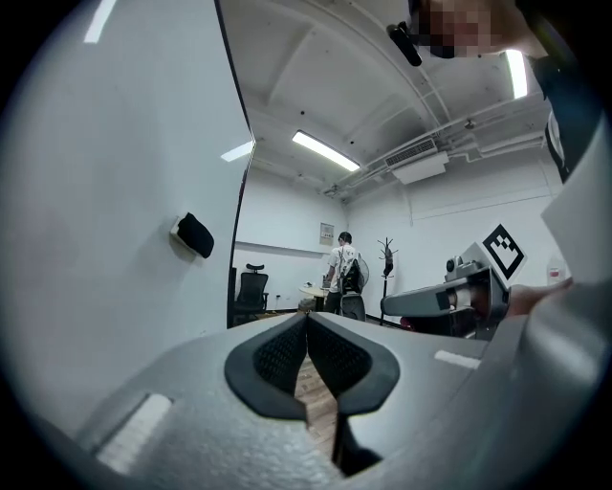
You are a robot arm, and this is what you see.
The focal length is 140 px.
Pixel (x=288, y=128) lies at roughly 2.13 m from the camera.
From where the picture was taken, pixel (x=224, y=206) is about 0.44 m away.
The distance of pixel (x=288, y=128) from pixel (x=255, y=297) is about 3.09 m.
The camera is separated from pixel (x=207, y=294) by 0.37 m.
The direct distance between pixel (x=406, y=139) and pixel (x=395, y=151) works out to 0.47 m.
The image puts pixel (x=406, y=139) at a depth of 2.00 m.
